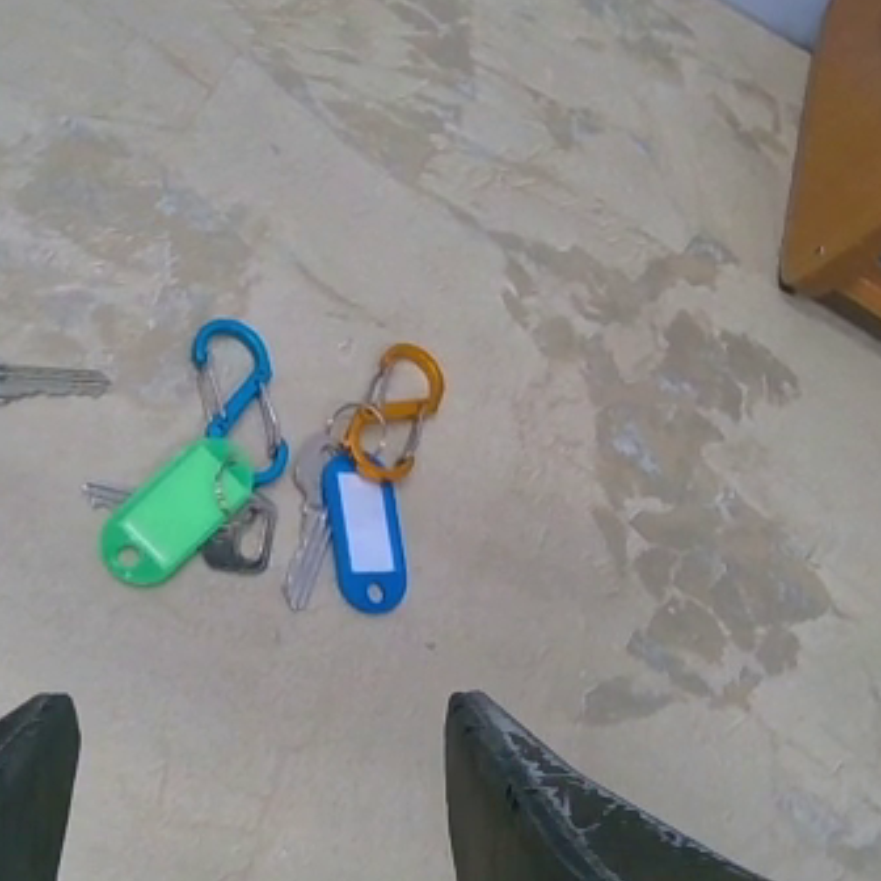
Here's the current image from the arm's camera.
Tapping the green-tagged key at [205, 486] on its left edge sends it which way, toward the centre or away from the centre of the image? Toward the centre.
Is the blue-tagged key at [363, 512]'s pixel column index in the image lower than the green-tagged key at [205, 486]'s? No.
